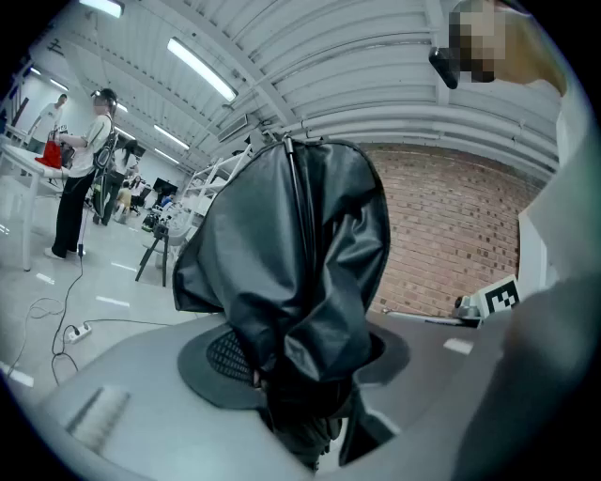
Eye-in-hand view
Comparing the spot at (214,124) with the spot at (235,122), the object at greater depth is the spot at (214,124).
The distance between the lens and the spot at (201,189) is 2.24m.
From the viewpoint of this photo, the spot at (404,196) is 1.11m away.
Of the spot at (365,133) and the spot at (414,134), the one in front from the camera's view is the spot at (414,134).
The Euclidean distance from the spot at (319,120) to the spot at (404,196) measures 1.30m.
In camera coordinates, the spot at (319,120) has a depth of 1.41m.
The distance of the spot at (414,134) from the spot at (201,189) is about 3.26m.
